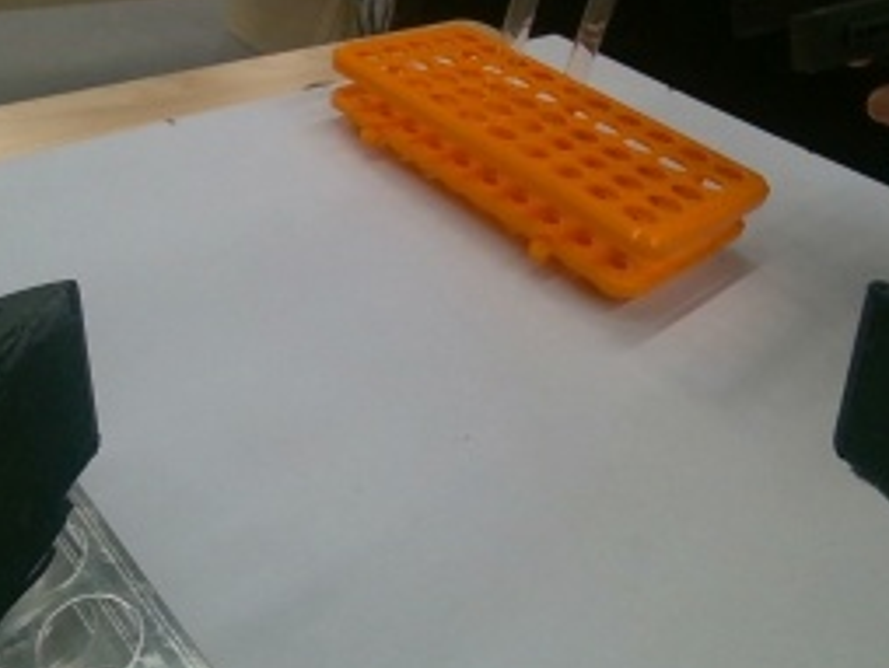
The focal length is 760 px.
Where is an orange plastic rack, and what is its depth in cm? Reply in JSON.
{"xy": [624, 201], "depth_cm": 37.1}
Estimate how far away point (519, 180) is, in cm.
39.1
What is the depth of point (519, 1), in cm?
42.0
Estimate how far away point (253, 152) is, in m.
0.452
